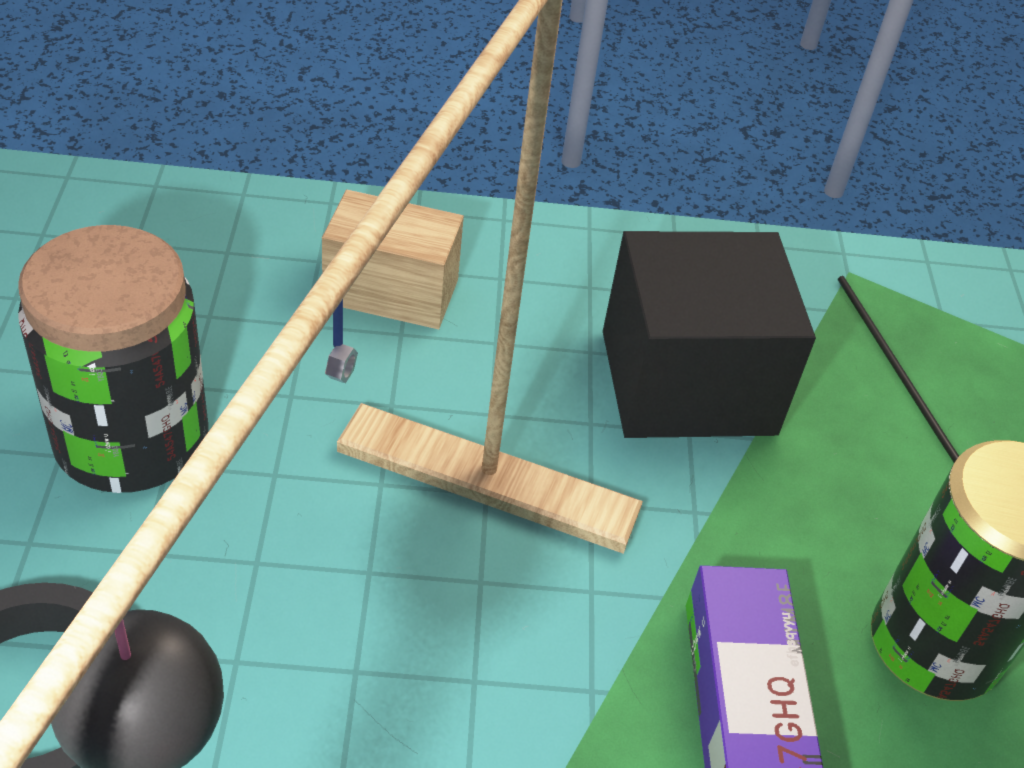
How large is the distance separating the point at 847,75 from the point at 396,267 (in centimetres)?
153.2

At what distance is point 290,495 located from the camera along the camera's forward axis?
26.26 inches

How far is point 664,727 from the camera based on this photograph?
596mm

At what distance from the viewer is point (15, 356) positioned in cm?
71.3

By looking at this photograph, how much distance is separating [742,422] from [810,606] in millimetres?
112

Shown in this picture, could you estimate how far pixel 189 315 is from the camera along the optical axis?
60.9cm

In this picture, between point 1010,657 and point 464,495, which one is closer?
point 1010,657

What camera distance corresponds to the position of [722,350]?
66.6 cm

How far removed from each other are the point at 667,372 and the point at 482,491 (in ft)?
0.37

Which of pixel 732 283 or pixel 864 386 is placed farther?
pixel 864 386

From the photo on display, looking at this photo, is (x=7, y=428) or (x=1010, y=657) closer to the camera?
(x=1010, y=657)

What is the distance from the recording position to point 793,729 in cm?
56.1

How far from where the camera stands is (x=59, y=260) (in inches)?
23.55

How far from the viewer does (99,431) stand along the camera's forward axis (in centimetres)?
61.6

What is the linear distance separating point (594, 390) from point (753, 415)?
9.1 centimetres

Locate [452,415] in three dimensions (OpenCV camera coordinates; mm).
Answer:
(-33, 17, 714)

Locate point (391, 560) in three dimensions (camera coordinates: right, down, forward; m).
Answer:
(-0.060, 0.088, 0.646)
